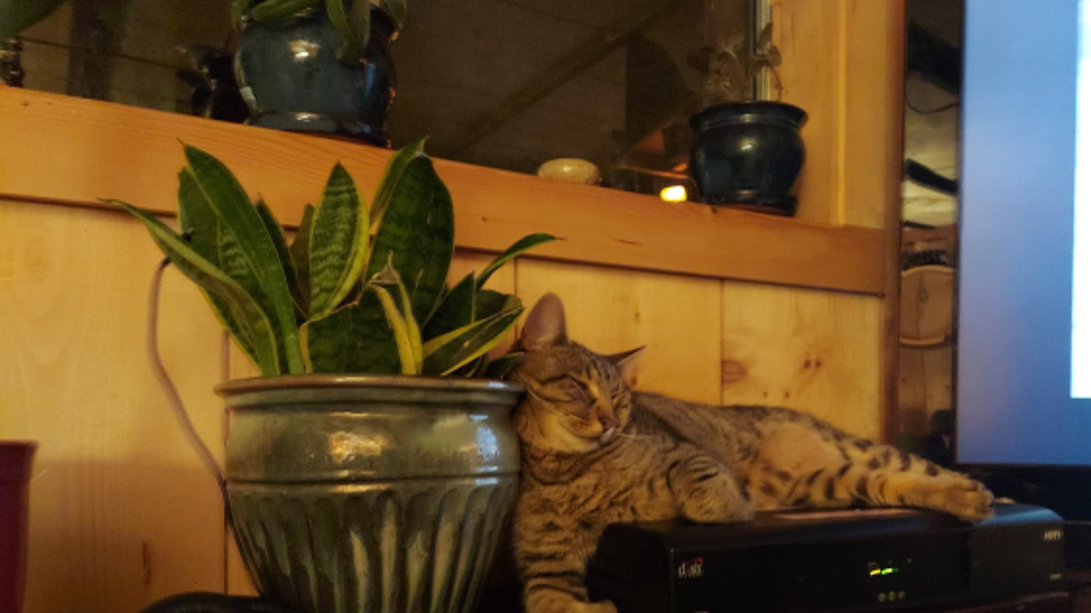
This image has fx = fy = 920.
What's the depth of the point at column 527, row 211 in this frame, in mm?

1060

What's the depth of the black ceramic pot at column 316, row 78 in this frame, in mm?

905

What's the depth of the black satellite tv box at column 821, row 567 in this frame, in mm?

811

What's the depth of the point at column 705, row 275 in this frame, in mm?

1212

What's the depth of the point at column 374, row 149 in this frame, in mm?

963

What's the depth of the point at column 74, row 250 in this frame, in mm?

838

